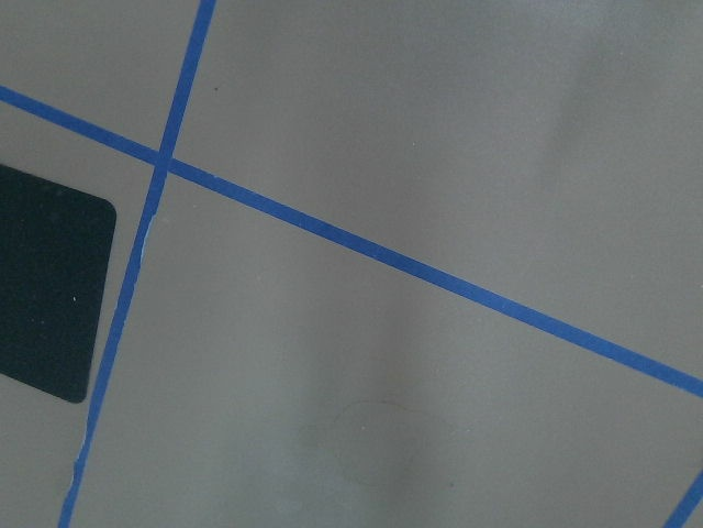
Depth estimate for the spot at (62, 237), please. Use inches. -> About 14.4in
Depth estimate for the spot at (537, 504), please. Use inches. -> About 13.6in
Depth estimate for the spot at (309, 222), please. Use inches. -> About 13.0in
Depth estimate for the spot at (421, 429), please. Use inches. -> About 13.7in
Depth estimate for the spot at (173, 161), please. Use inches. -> About 13.3in
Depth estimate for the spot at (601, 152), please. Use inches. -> About 11.4in
